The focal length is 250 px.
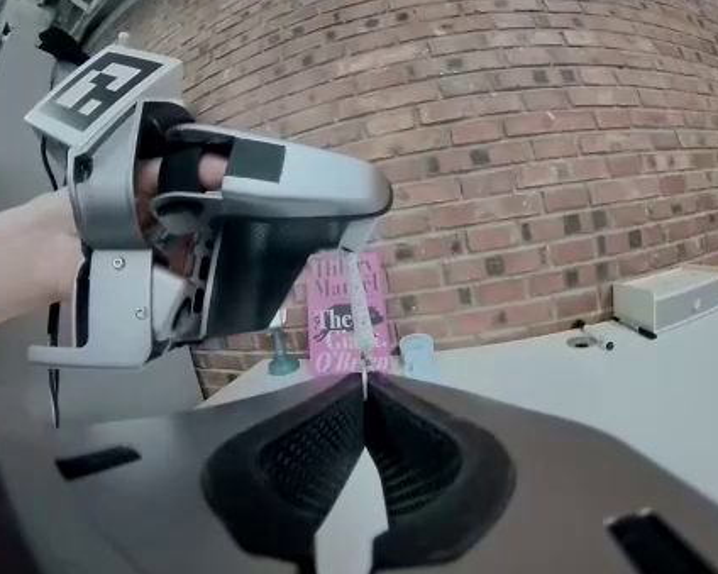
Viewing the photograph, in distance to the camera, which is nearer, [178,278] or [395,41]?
[178,278]

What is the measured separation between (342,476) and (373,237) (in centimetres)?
48.6

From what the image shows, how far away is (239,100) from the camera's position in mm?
553

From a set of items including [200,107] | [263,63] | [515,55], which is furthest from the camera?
[200,107]

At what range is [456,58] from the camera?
42.0 centimetres

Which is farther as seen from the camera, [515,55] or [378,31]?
[378,31]

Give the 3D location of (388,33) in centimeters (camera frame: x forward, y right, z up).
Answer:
(43.8, 6.9, 61.2)

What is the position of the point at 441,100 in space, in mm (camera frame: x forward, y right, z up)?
(453, 181, 404)

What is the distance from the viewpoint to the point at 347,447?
0.101 meters

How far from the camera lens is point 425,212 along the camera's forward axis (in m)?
0.509

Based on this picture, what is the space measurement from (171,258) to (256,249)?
0.156 ft

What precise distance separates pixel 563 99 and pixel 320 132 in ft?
1.899

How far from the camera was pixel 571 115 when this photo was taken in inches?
15.30

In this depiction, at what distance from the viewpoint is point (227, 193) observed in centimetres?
8.7

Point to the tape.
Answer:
(356, 315)

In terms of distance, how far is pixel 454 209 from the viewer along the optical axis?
0.495m

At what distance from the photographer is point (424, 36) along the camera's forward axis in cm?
42.2

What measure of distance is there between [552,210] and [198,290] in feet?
2.021
